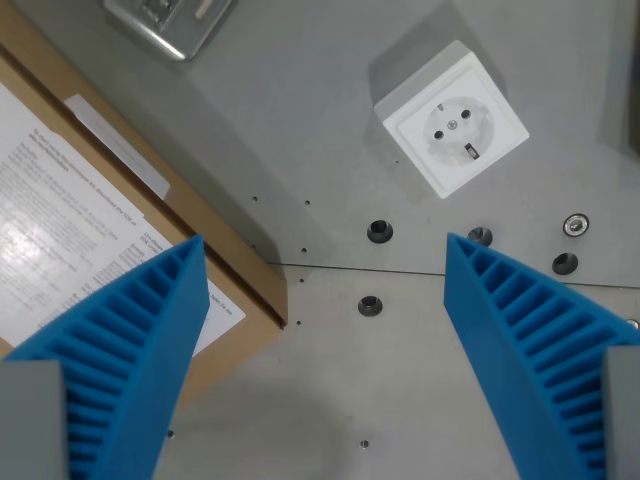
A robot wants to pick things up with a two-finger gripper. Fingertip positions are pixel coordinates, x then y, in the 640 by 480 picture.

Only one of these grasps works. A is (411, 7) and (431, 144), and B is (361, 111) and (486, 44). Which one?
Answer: B

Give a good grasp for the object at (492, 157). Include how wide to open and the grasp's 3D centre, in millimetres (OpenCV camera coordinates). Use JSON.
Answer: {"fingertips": [[391, 160], [506, 73]], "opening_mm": 84, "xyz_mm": [76, -79, 371]}

